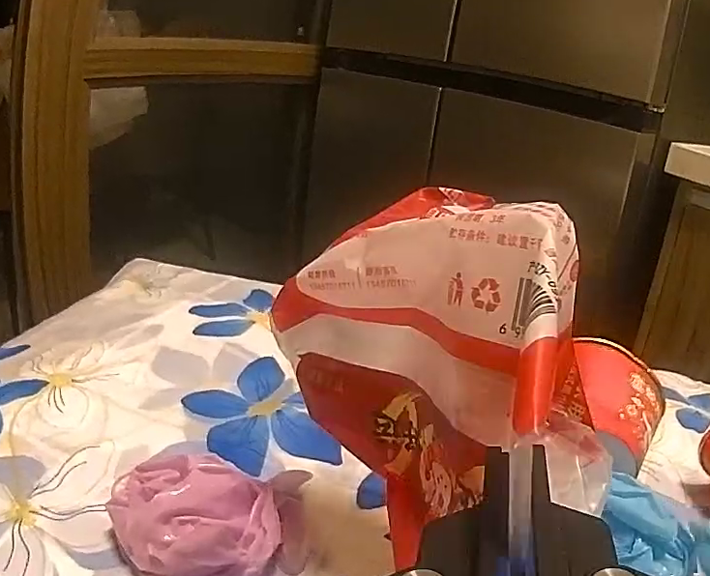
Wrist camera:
The point at (14, 262) is at a depth of 1008 mm.
distance from the point at (518, 115) to the point at (14, 262) is roughly 936 mm
In this image, the depth of the point at (518, 115) is roughly 857 mm.
The estimated depth of the point at (283, 381) from the camera is 373 mm.
From where the picture was taken, the point at (457, 122) is about 944 mm away.
The point at (230, 104) appears at a camera distance of 1197 mm.
Taking depth into account, the point at (262, 502) and the point at (283, 381) are 145 mm apart.
